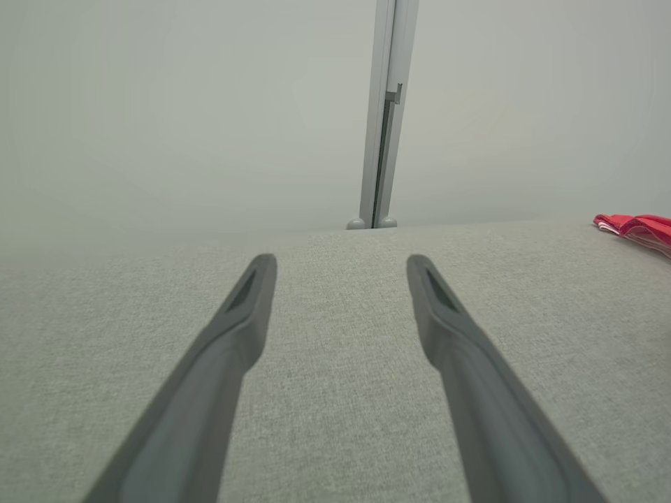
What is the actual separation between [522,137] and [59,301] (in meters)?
0.78

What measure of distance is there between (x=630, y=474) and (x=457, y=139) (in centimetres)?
61.1

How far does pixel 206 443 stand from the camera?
0.06 meters

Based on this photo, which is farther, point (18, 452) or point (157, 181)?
point (157, 181)

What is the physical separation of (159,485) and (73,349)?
23.4cm

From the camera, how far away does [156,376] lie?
21.1 centimetres

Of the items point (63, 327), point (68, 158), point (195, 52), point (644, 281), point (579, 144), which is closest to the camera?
point (63, 327)

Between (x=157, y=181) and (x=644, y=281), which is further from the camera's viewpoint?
(x=157, y=181)

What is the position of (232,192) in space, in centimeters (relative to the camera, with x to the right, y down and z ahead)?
(-19.3, -11.0, 64.6)

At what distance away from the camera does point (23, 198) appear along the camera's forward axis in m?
0.59

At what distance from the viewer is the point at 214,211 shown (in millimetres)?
660

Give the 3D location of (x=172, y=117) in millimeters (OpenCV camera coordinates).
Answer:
(-267, -220, 563)

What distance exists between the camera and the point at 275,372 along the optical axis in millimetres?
214

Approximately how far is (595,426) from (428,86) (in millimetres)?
576

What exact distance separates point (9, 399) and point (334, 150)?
0.55 metres

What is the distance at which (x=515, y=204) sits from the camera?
77.2 centimetres

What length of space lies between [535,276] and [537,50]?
519 mm

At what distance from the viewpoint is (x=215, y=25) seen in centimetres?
50.6

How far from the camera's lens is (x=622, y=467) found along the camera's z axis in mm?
166

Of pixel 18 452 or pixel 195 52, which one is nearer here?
pixel 18 452

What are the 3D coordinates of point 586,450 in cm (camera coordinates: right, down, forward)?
(13.3, 10.6, 17.4)

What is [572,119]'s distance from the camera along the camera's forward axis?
681 mm

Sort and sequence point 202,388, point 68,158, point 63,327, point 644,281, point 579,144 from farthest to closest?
point 579,144 > point 68,158 > point 644,281 > point 63,327 > point 202,388
